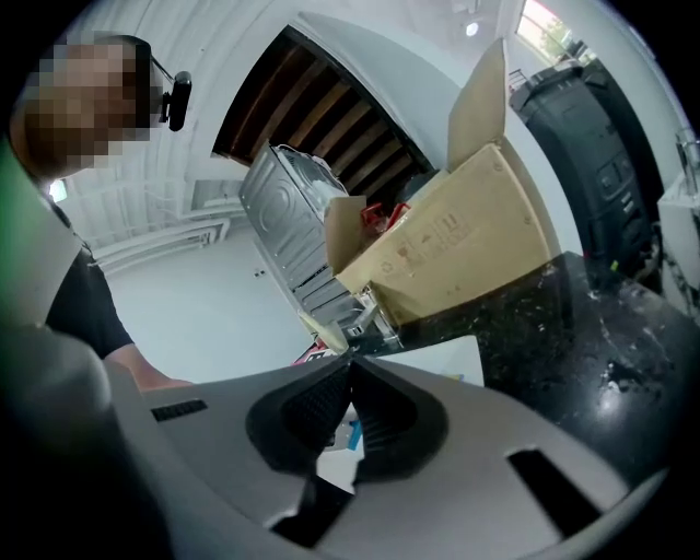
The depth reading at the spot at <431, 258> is 0.35 meters.
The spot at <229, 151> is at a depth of 1.17 meters.
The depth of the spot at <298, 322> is 2.49 meters.
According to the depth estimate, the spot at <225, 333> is 1.67 meters from the camera.
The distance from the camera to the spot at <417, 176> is 1.05 meters.
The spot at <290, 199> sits 0.80 meters from the camera.
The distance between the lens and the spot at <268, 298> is 2.31 meters.
